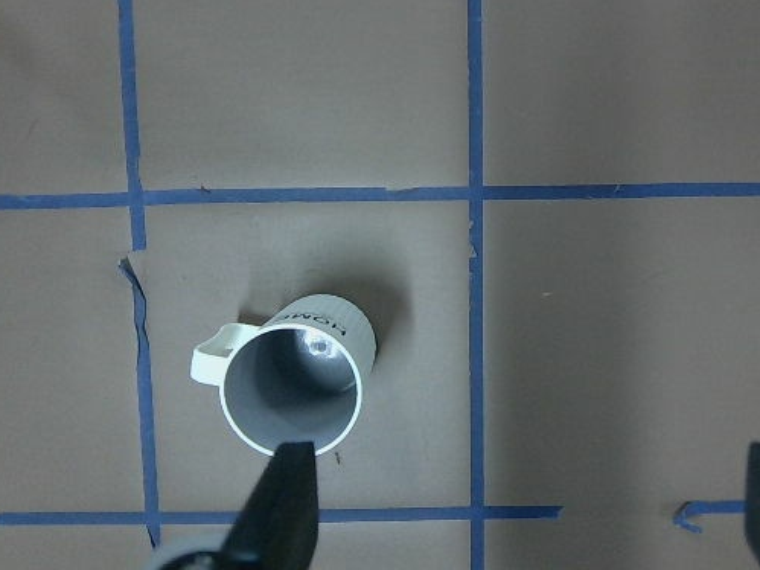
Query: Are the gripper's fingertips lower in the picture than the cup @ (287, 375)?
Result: Yes.
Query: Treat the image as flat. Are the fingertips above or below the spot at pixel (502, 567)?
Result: Above.
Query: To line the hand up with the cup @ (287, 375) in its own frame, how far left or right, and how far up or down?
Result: 14.8 centimeters to the left and 10.3 centimeters down.
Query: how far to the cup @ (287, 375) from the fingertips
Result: 38.2 centimeters.
